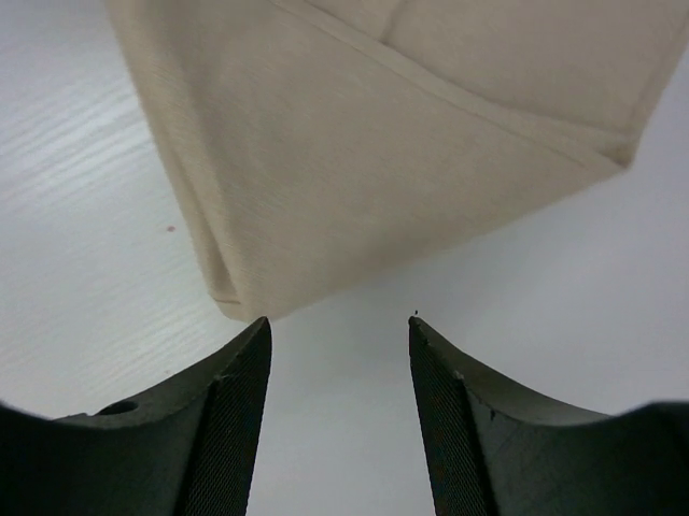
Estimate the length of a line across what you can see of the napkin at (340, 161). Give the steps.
Real size: about 28.6 cm
Opposite edges: (163, 161), (631, 161)
Apparent size = 631 - 163 = 468 px
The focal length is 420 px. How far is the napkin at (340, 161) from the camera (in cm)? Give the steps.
Distance from the camera = focal length * real size / apparent size = 420 * 28.6 / 468 = 25.7 cm
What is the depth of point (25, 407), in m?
0.234
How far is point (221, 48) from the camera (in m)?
0.211
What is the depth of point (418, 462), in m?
0.288
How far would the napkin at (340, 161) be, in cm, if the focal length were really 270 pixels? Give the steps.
Distance from the camera = focal length * real size / apparent size = 270 * 28.6 / 468 = 16.5 cm
